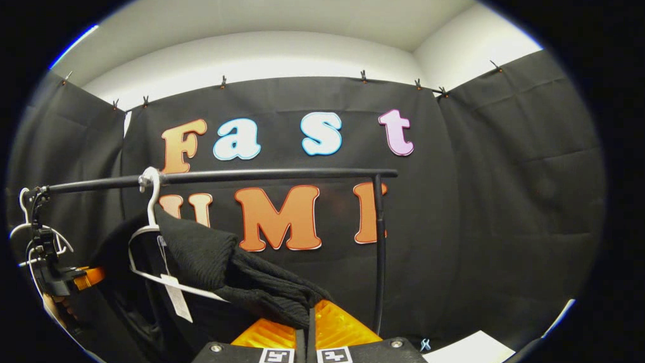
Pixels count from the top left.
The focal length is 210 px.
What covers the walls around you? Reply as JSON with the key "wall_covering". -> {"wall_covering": "black fabric"}
Determine whether the black rail near [249, 175] is located at a distance greater than 200mm from the camera. (yes/no) -> yes
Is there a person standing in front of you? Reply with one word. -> No
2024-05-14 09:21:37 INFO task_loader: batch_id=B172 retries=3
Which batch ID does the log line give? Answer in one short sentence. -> The batch ID is B172.
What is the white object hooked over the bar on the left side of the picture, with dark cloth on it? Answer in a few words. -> A white clothes hanger
